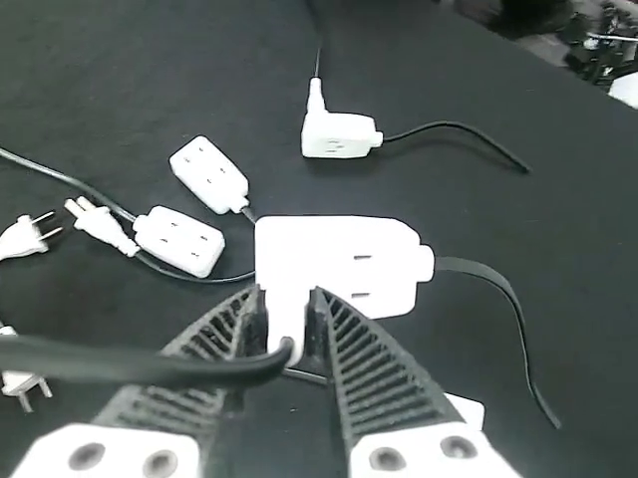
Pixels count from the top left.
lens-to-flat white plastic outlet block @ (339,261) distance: 140 millimetres.
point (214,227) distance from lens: 303 millimetres.
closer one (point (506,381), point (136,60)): Point (506,381).
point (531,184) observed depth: 338 millimetres.
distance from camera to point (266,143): 327 millimetres.
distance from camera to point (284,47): 354 millimetres.
